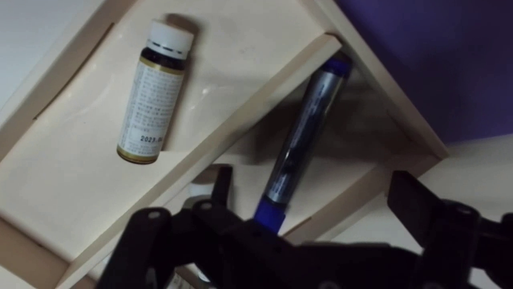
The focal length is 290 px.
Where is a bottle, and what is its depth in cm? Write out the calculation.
Location: (154, 96)
Opposite edges: (137, 163), (172, 25)
Size in pixels = √((172 - 137)² + (163 - 25)²) = 142 px
Actual size ≈ 7.7 cm
Depth = focal length × actual size / size in pixels = 290 × 7.7 / 142 = 15.7 cm
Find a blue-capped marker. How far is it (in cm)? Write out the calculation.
Location: (301, 136)
Opposite edges: (287, 136), (313, 148)
Size in pixels = √((313 - 287)² + (148 - 136)²) = 29 px
Actual size ≈ 1.7 cm
Depth = focal length × actual size / size in pixels = 290 × 1.7 / 29 = 17.0 cm
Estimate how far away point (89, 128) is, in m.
0.183
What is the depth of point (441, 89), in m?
0.175
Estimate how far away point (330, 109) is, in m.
0.166
